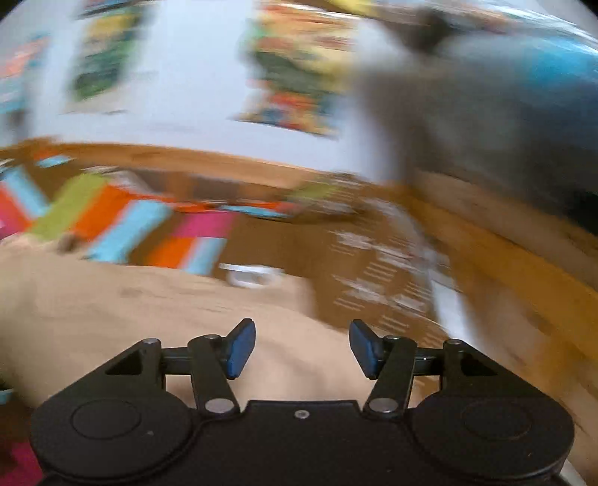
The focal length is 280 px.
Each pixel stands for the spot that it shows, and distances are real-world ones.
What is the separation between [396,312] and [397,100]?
1.868 feet

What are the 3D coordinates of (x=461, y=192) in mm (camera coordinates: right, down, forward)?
(297, -124, 458)

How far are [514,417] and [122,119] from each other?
0.89 m

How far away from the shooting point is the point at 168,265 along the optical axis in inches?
15.90

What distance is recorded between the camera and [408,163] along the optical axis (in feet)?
2.22

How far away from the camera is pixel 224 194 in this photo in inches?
24.85

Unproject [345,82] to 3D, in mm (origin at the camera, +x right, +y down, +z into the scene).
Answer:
(106, -442, 595)

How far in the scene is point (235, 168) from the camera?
1.965ft

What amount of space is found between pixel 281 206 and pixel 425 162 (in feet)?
1.38

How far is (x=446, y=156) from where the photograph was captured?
1.389 feet

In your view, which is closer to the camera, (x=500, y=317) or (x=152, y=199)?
(x=500, y=317)

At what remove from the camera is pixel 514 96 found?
0.22m

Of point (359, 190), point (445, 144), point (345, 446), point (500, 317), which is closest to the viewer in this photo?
point (345, 446)

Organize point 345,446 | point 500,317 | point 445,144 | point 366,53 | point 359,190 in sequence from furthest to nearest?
point 366,53, point 359,190, point 445,144, point 500,317, point 345,446

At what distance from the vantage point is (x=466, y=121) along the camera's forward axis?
0.32 metres

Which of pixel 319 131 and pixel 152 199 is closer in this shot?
pixel 152 199

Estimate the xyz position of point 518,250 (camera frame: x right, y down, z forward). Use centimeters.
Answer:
(27.3, -1.0, 27.8)

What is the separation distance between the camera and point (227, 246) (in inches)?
18.53

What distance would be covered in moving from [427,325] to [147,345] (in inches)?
12.41

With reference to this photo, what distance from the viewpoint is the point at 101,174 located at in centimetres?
52.0

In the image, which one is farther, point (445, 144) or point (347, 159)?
point (347, 159)

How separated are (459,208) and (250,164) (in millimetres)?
449

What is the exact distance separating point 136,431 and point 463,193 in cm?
55.0
